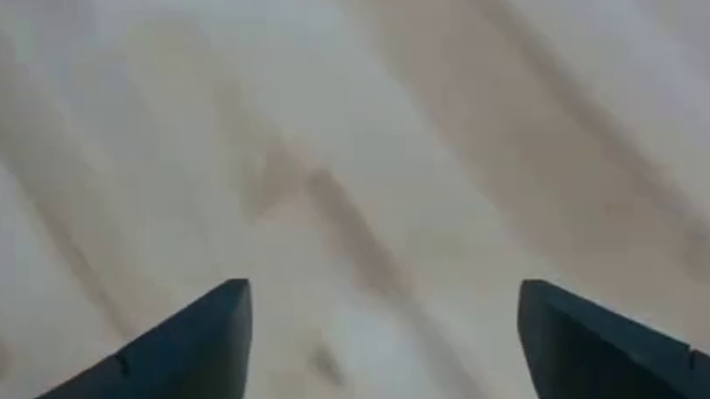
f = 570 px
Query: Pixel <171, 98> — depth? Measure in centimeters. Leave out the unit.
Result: 25.0
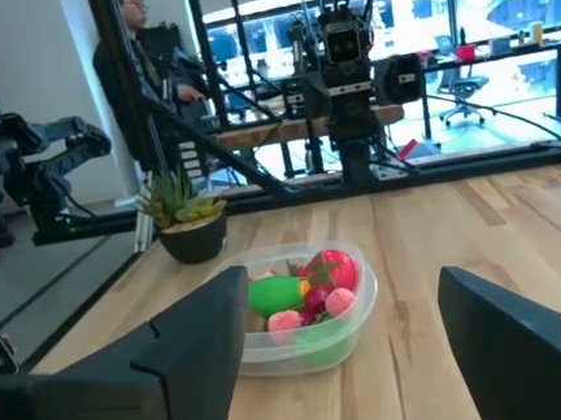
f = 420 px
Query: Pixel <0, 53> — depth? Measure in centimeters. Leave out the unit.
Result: 371.9
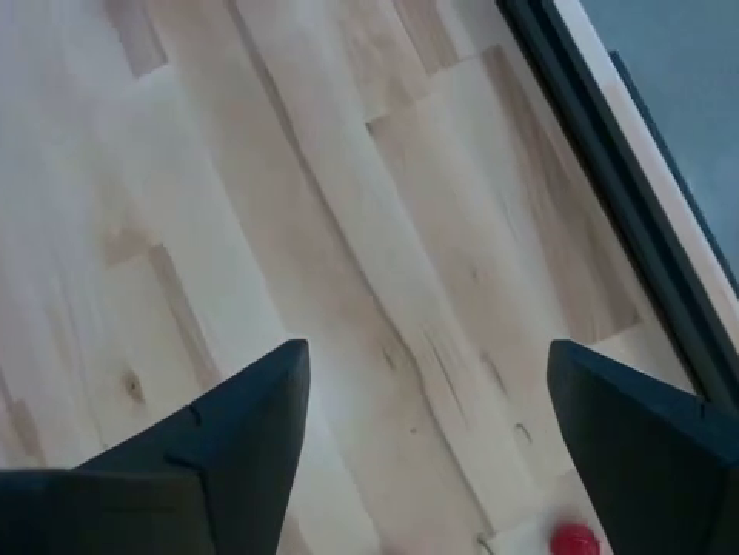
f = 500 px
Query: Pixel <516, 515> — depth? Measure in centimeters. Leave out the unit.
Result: 26.2
